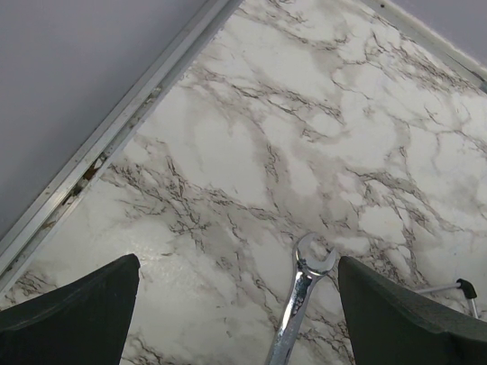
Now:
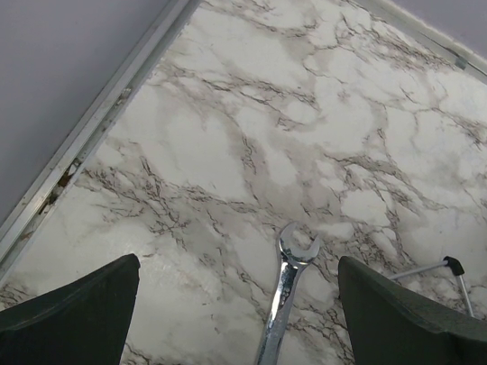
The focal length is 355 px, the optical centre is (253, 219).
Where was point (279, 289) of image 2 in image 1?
[292, 298]
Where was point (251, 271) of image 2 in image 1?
[266, 278]
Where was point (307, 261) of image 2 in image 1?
[322, 273]
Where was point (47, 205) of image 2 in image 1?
[71, 196]
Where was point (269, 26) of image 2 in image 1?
[300, 37]
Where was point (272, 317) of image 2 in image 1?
[284, 325]
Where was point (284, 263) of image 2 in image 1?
[299, 272]
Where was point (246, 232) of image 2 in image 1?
[264, 238]
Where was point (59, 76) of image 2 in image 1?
[95, 71]
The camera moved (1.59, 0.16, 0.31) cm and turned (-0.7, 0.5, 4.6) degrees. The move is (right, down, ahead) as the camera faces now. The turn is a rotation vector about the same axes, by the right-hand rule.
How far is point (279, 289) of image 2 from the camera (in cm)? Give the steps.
Match in image 1: (292, 298)
Lens distortion: small
Corrected for the turn = (292, 298) rotated by (0.7, -0.5, -4.6) degrees = (295, 290)
Parallax in x = 295 - 279 = 16 px
Pixels from centre = 295 - 253 = 42 px
Depth = (focal length * move right - pixels from centre * move ahead) / parallax = (355 * 1.59 - 42 * 0.31) / 16 = (564.45 - 13.02) / 16 = 551.43 / 16 = 34.5 cm
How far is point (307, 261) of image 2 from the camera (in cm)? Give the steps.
Match in image 1: (322, 273)
Lens distortion: small
Corrected for the turn = (322, 273) rotated by (0.7, -0.5, -4.6) degrees = (323, 263)
Parallax in x = 323 - 307 = 16 px
Pixels from centre = 323 - 253 = 70 px
Depth = (focal length * move right - pixels from centre * move ahead) / parallax = (355 * 1.59 - 70 * 0.31) / 16 = (564.45 - 21.7) / 16 = 542.75 / 16 = 33.9 cm
